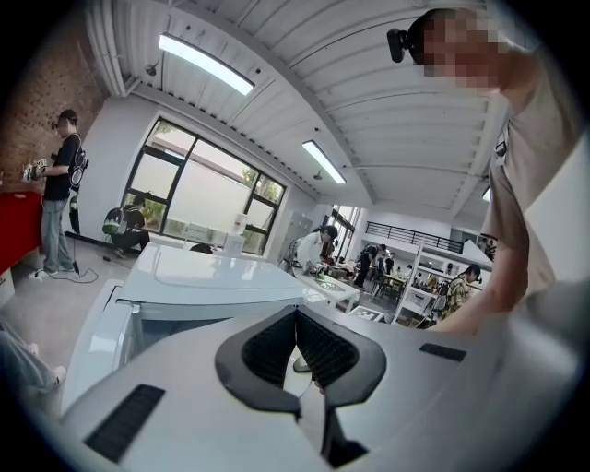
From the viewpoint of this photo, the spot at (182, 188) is 2.32 m away.
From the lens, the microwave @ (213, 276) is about 0.28 m away.
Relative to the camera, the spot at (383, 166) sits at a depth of 1.90 m.
